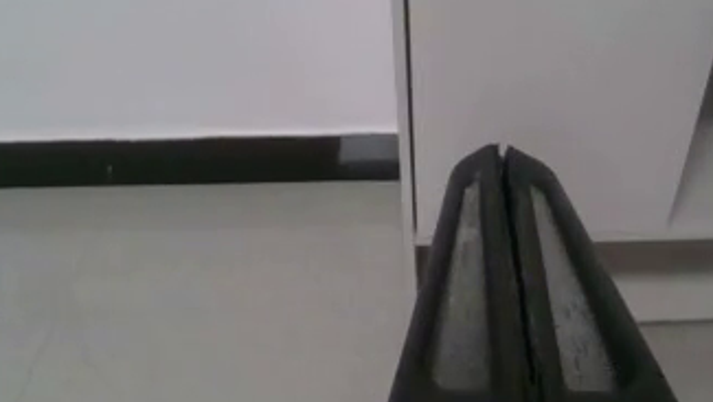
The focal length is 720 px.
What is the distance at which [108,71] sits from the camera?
66.8 centimetres

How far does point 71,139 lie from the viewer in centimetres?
71.1

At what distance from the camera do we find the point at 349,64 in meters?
0.648

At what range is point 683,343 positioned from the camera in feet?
1.821

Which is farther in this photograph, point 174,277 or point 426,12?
point 174,277

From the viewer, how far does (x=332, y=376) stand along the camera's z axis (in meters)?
0.565

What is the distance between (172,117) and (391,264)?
249 mm

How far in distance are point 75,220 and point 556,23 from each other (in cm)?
50.4

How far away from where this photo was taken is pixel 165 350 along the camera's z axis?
0.598 metres

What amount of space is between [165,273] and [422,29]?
14.34 inches

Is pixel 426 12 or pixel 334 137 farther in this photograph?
pixel 334 137

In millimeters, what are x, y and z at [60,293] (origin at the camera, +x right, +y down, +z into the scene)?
(-254, 80, 651)

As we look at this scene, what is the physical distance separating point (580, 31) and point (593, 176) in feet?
0.357

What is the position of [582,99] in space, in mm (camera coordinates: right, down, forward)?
(139, -62, 423)

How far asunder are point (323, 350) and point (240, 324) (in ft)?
0.251

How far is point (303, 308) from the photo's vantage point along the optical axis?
0.613 m

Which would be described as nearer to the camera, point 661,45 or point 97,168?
point 661,45

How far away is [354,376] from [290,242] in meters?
0.152

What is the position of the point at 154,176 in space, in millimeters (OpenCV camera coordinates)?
(-194, -24, 726)

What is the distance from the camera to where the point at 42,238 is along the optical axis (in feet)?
2.284

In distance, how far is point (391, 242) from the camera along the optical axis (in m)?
0.654
